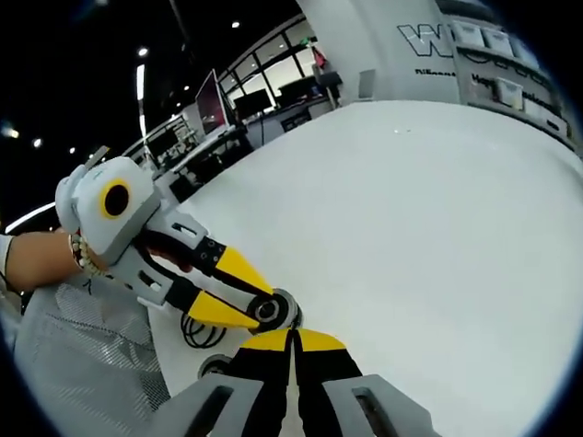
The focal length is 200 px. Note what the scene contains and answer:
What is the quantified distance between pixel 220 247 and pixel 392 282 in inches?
5.27

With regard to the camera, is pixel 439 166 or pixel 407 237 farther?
pixel 439 166

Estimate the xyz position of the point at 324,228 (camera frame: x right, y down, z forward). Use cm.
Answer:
(3.5, 1.1, 20.3)

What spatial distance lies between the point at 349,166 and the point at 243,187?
0.212 metres

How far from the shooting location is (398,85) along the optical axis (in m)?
1.204

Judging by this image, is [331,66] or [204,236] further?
[331,66]

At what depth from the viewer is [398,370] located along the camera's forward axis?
3.08 inches

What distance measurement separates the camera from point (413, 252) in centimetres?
13.9

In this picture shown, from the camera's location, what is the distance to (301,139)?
1.698 feet

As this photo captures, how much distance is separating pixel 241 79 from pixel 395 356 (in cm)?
438.6

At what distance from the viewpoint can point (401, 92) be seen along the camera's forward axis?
1.221 metres

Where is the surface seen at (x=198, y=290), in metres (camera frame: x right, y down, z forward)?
(-0.065, 0.049, 0.118)

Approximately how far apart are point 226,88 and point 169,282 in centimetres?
469.5

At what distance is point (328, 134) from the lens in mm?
468

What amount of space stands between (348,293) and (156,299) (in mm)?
146

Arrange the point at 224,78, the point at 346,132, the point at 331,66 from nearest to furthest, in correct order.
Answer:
1. the point at 346,132
2. the point at 331,66
3. the point at 224,78

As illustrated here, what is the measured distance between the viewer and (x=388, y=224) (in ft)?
0.566

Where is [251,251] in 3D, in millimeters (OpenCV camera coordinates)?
(-46, 38, 219)

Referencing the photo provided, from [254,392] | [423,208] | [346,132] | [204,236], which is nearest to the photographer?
[254,392]

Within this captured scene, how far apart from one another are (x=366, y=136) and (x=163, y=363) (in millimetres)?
504

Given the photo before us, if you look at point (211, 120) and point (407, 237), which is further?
point (211, 120)

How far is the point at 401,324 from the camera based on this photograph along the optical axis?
0.332 ft

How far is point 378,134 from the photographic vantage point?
0.358 meters
